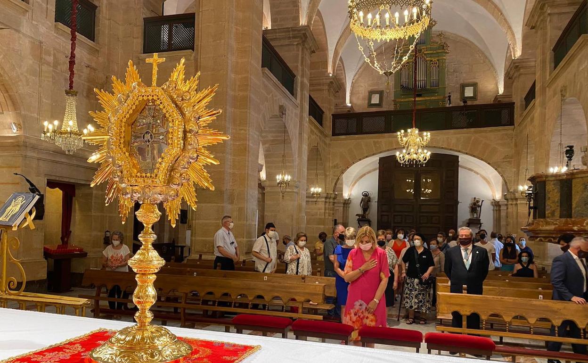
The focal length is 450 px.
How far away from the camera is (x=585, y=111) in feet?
29.3

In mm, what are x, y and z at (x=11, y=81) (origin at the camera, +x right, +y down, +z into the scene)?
(-5037, -1782, 7945)

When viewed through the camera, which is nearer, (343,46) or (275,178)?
(275,178)

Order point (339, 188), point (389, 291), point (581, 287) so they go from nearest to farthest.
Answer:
point (581, 287)
point (389, 291)
point (339, 188)

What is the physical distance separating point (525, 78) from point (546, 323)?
13.8 meters

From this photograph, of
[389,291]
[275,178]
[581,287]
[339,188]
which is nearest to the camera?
[581,287]

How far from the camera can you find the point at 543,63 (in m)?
12.3

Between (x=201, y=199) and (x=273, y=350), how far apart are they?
7.43 m

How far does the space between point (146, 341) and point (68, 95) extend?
6361mm

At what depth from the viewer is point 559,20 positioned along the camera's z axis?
39.0 feet

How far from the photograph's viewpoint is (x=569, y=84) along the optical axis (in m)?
10.1

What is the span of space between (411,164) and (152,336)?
2079cm

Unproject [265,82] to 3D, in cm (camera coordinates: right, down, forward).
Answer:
(-76, -264, 1189)

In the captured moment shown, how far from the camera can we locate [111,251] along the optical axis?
295 inches

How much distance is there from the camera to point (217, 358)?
253 centimetres

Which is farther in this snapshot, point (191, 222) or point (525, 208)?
point (525, 208)

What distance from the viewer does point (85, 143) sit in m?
9.37

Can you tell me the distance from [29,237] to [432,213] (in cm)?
1757

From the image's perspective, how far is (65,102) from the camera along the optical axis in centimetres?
924

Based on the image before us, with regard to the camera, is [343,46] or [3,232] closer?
[3,232]

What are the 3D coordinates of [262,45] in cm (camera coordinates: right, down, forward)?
(-83, -361, 1181)

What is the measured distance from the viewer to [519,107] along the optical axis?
17.0 metres

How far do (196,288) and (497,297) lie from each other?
3.86m
